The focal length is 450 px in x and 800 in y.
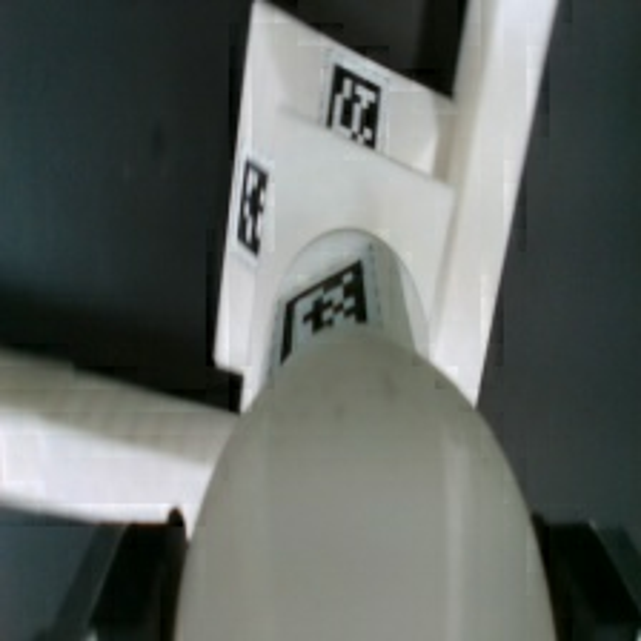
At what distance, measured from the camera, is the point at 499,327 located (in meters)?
0.22

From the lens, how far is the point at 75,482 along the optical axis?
18.1 cm

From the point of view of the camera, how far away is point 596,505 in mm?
238

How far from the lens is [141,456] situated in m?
0.18

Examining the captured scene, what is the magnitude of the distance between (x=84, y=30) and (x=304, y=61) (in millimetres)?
90

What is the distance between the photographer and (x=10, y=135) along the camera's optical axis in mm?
188

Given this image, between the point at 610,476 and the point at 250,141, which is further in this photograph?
the point at 610,476

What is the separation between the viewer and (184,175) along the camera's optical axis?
195 millimetres

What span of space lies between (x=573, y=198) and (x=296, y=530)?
7.57 inches

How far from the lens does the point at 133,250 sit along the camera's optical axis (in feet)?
0.65

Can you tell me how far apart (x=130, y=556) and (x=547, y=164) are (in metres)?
0.19

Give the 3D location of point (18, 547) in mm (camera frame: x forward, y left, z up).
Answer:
(218, 148, -63)

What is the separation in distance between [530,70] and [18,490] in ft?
0.72

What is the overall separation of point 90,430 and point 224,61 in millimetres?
100

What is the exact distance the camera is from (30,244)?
195mm

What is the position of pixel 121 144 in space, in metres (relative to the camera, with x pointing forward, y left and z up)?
(0.191, 0.086, 0.041)

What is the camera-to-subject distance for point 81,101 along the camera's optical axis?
0.19m

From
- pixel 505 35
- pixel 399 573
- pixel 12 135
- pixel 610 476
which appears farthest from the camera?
pixel 610 476

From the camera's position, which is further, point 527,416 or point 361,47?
point 527,416

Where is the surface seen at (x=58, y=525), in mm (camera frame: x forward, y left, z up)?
(218, 128, -57)

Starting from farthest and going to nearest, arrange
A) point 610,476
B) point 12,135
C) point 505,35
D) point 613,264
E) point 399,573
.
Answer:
point 610,476, point 613,264, point 12,135, point 505,35, point 399,573

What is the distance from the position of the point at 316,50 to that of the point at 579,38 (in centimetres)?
11.6

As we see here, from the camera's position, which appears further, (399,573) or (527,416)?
(527,416)
